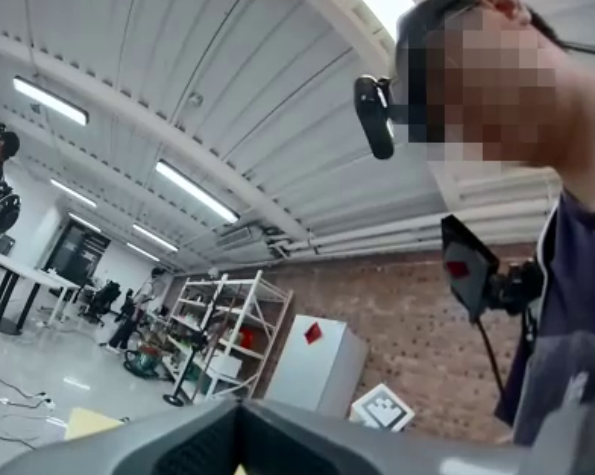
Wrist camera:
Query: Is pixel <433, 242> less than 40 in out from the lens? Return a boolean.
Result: False
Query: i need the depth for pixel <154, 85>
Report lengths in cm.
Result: Approximately 180.0 cm
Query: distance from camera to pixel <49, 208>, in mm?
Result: Approximately 3229 mm
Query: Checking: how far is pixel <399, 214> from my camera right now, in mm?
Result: Approximately 2582 mm
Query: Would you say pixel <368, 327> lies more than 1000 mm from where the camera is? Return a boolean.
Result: True
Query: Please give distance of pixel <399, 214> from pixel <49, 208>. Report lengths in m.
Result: Approximately 6.393 m
